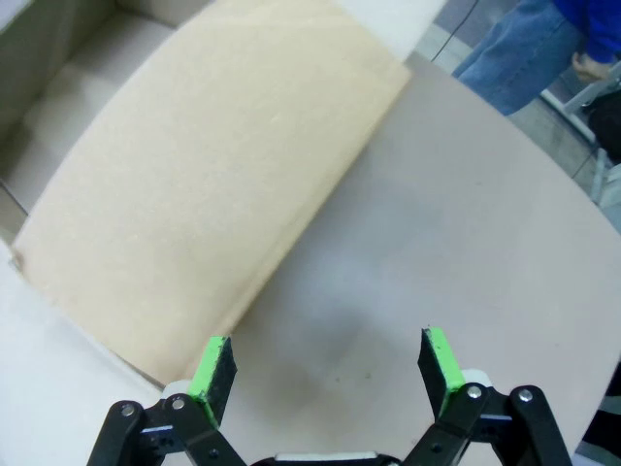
If I'm looking through this camera, how far away is the surface at (135, 399)? Tell me briefly. The camera is separated from the surface at (135, 399) by 0.168 m.
If I'm looking through this camera, how far away is the surface at (128, 68)? Tell me briefly. The camera is separated from the surface at (128, 68) by 0.302 m.
If I'm looking through this camera, how far away is the surface at (425, 162)? Tell me briefly. The camera is separated from the surface at (425, 162) by 0.304 m.
If I'm looking through this camera, how far away is the surface at (342, 195)? Tell me briefly. The camera is separated from the surface at (342, 195) by 0.295 m.
If I'm looking through this camera, how far away is the surface at (483, 251)? Tell me briefly. The camera is separated from the surface at (483, 251) by 0.295 m.
If I'm looking through this camera, how far away is the surface at (470, 286)? Tell me briefly. The camera is separated from the surface at (470, 286) by 0.289 m.
i need the depth for the surface at (168, 44)
Tell me briefly. From where the picture was taken, the surface at (168, 44) is about 0.154 m away.
How far does the surface at (168, 44) sit from the surface at (128, 68)? Tell me briefly. A string stretched from the surface at (128, 68) to the surface at (168, 44) would measure 0.204 m.
